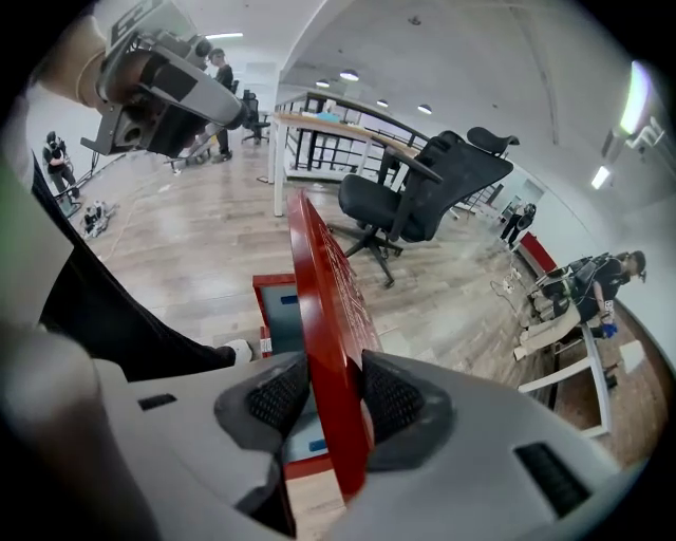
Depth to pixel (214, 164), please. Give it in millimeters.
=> 1726 mm.
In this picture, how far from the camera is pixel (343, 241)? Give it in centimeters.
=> 123.4 cm.
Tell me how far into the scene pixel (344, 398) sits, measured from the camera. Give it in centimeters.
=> 8.1 cm.
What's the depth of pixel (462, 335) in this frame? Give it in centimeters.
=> 97.0 cm.
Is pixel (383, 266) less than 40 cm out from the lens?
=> Nope.
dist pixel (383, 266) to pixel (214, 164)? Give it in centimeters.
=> 270.5 cm.
